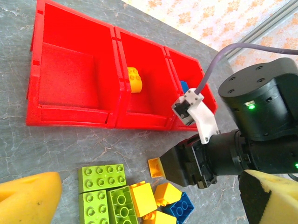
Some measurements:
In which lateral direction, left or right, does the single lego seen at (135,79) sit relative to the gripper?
Left

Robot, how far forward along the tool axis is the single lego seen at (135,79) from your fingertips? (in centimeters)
30.3 centimeters

